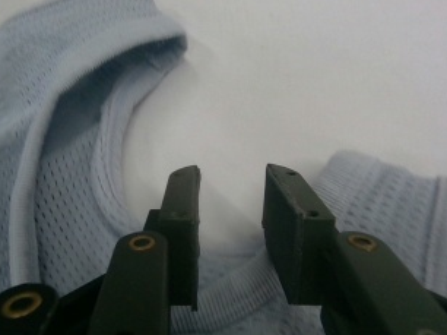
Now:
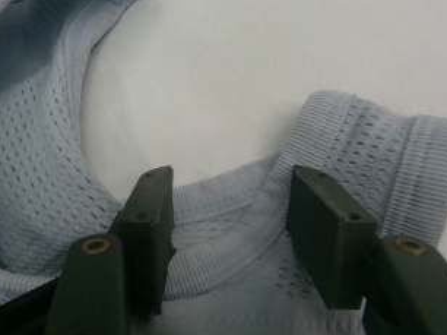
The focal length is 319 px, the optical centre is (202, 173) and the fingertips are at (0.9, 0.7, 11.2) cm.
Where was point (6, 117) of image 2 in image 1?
[65, 174]
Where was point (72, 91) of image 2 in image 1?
[114, 148]
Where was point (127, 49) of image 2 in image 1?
[166, 110]
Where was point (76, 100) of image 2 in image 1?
[118, 156]
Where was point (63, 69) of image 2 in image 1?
[108, 129]
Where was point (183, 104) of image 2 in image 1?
[216, 165]
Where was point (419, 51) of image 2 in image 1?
[428, 123]
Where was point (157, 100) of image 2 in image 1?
[191, 159]
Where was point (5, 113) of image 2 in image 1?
[64, 170]
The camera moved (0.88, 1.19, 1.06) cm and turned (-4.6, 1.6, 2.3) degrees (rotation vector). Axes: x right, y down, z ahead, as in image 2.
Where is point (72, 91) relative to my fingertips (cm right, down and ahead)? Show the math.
In image 1: (114, 148)
Lens distortion: small
With the camera's turn undone = (114, 148) rotated by (4.6, -1.6, -2.3) degrees = (102, 126)
Disparity in y = 126 - 91 = 35 px
Pixels from centre = 126 - 173 = -47 px
Depth = (focal length · move down - pixels from centre · move ahead) / disparity = (319 · 1.19 - (-47) · 1.06) / 35 = (379.61 - (-49.82)) / 35 = 429.43 / 35 = 12.3 cm
Right of the camera = (x - centre x) · depth / focal length = (72 - 202) · 12.3 / 319 = -5.0 cm
Down from the camera = (y - centre y) · depth / focal length = (91 - 173) · 12.3 / 319 = -3.2 cm
Offset = (right, down, depth) - fingertips = (-5.0, -3.2, 12.3) - (0.9, 0.7, 11.2) = (-5.9, -3.9, 1.1) cm
If I closed now, would that point be between the fingertips? no
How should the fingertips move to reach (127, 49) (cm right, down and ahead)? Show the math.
In image 1: (166, 110)
Lens distortion: small
With the camera's turn undone = (166, 110) rotated by (4.6, -1.6, -2.3) degrees = (153, 84)
Disparity in y = 84 - 49 = 35 px
Pixels from centre = 84 - 173 = -89 px
Depth = (focal length · move down - pixels from centre · move ahead) / disparity = (319 · 1.19 - (-89) · 1.06) / 35 = (379.61 - (-94.34)) / 35 = 473.95 / 35 = 13.5 cm
Right of the camera = (x - centre x) · depth / focal length = (127 - 202) · 13.5 / 319 = -3.2 cm
Down from the camera = (y - centre y) · depth / focal length = (49 - 173) · 13.5 / 319 = -5.2 cm
Offset = (right, down, depth) - fingertips = (-3.2, -5.2, 13.5) - (0.9, 0.7, 11.2) = (-4.1, -5.9, 2.3) cm
If I closed now, would that point be between the fingertips? no
